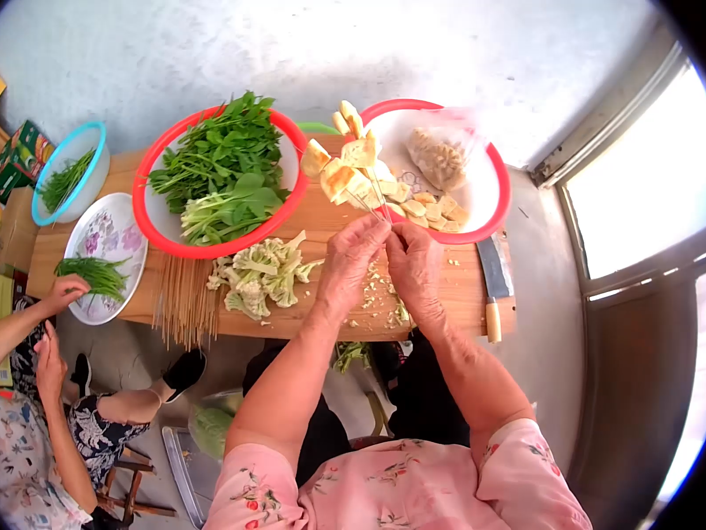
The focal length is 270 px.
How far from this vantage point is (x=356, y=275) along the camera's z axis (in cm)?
31.4

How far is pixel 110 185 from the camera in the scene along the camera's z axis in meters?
1.27

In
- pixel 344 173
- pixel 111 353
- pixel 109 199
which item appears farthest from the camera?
pixel 111 353

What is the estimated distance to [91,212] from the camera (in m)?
0.50

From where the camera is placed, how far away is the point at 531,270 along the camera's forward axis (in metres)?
0.90

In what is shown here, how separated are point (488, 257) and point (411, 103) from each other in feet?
1.27

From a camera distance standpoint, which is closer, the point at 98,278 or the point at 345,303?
the point at 345,303

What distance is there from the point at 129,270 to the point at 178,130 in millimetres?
346

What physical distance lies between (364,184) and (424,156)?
0.31 meters

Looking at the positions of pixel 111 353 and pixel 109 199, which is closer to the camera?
pixel 109 199

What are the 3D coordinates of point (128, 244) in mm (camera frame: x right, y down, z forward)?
(-550, -50, 498)

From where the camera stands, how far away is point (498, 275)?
570 mm

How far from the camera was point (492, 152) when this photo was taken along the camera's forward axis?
0.53 metres

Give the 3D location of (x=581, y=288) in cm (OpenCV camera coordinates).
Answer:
(110.8, 11.0, 95.3)

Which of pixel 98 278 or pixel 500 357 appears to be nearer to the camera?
pixel 98 278

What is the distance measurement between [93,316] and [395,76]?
1.06 meters

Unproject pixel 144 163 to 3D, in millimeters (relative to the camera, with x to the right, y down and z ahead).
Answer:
(-428, -214, 411)

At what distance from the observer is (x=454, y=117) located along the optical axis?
518 mm

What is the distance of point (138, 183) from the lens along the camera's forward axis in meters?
0.40

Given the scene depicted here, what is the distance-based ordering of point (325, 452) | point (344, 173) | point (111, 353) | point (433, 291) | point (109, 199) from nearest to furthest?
point (433, 291) → point (344, 173) → point (325, 452) → point (109, 199) → point (111, 353)

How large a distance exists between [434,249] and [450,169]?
13.31 inches

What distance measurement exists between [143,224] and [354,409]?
0.73 meters

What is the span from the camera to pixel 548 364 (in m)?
0.85
